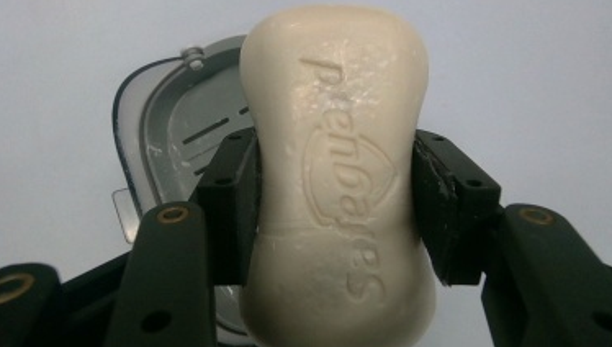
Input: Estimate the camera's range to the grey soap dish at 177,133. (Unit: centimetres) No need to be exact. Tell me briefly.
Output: About 16 cm.
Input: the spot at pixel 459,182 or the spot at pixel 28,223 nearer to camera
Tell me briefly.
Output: The spot at pixel 459,182, by the look of it.
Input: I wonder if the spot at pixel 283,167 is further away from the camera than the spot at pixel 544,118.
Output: no
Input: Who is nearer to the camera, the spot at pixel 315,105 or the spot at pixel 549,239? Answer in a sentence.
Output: The spot at pixel 549,239 sits closer.
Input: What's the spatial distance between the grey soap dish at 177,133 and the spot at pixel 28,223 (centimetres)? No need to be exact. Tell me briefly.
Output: roughly 9 cm
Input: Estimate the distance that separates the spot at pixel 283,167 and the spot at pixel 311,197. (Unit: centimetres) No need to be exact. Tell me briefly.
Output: Looks like 1 cm.
